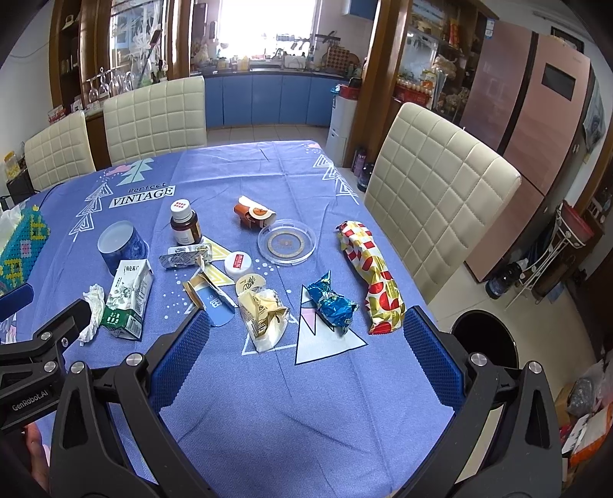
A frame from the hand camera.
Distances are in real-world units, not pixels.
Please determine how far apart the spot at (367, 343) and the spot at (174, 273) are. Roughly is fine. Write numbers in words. Twenty-eight centimetres
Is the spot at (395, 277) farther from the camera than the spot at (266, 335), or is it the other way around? The spot at (395, 277)
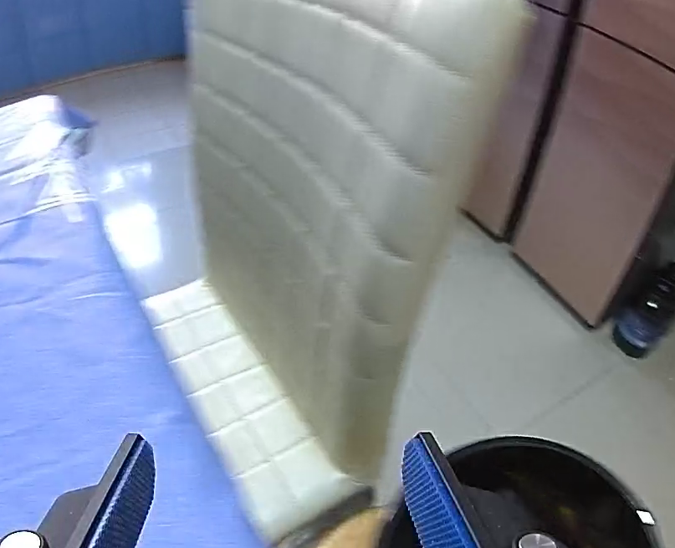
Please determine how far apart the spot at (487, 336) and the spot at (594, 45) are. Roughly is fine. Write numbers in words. Eighty-five centimetres
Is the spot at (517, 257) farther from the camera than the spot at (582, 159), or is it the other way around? The spot at (517, 257)
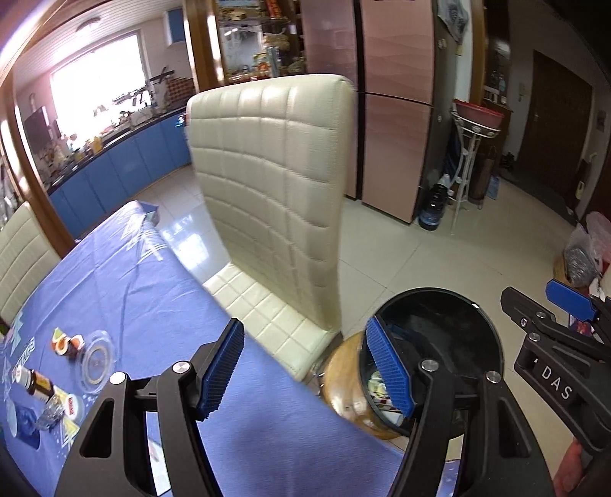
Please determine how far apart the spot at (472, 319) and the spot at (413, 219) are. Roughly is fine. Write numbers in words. One hundred thirty centimetres
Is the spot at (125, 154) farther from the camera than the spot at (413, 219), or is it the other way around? The spot at (125, 154)
